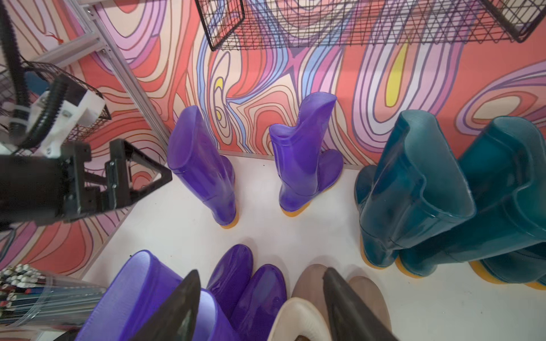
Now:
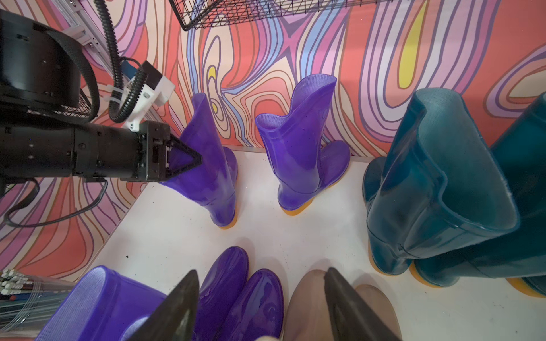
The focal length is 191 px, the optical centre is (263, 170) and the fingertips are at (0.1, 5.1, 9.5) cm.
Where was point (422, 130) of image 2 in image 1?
[407, 143]
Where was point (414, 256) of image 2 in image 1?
[400, 246]
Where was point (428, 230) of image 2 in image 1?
[411, 222]
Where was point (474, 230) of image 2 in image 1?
[445, 218]
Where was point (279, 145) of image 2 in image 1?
[288, 151]
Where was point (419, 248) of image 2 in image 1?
[404, 239]
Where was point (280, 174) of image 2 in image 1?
[286, 178]
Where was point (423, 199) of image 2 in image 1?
[407, 197]
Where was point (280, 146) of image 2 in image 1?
[288, 152]
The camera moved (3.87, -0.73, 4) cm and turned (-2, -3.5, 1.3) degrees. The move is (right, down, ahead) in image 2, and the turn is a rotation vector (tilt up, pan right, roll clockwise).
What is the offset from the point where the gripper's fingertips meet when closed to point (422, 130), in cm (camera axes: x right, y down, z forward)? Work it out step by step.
In image 1: (407, 143)
Lens distortion: small
Corrected for the turn = (407, 143) rotated by (2, 3.5, -1.3) degrees = (426, 131)
Shift in x = 426 - 422 = 4 px, too small to triangulate
Depth by eye ~ 20.0 cm
Right of the camera ~ 16.6 cm
Down from the camera ~ -3.9 cm
Offset = (right, down, depth) - fingertips = (16.6, -3.9, 20.0) - (0.1, 5.1, 9.5) = (16.5, -9.0, 10.5) cm
Is that point where the fingertips would close? no
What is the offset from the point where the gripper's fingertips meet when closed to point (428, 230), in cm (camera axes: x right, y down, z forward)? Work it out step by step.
In image 1: (411, 222)
Lens distortion: small
Corrected for the turn = (411, 222) rotated by (2, 3.5, -1.3) degrees = (430, 214)
Shift in y = 214 - 230 = -16 px
Pixels from centre = 214 - 170 = 44 px
Depth = (focal length * move down - pixels from centre * move ahead) / shift = (191 * (-0.73) - 44 * 4) / (-16) = (-139.43 - 176) / (-16) = -315.43 / (-16) = 19.7 cm
Right of the camera ~ 17.0 cm
Down from the camera ~ 5.8 cm
Offset = (right, down, depth) - fingertips = (17.0, 5.8, 19.7) - (0.1, 5.1, 9.5) = (16.9, 0.7, 10.2) cm
Is that point where the fingertips would close? no
